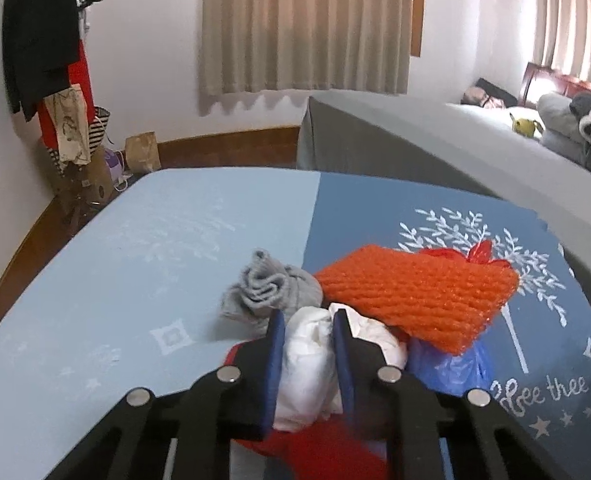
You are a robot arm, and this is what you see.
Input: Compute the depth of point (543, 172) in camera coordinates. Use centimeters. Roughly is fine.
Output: Depth: 66 cm.
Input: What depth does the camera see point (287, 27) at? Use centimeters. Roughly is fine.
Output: Around 159 cm.
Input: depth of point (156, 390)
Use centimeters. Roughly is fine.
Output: Looks like 15 cm.
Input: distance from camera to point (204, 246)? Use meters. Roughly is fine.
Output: 0.27 m or so.
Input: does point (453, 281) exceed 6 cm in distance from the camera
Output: yep
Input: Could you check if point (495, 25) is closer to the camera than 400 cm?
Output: yep
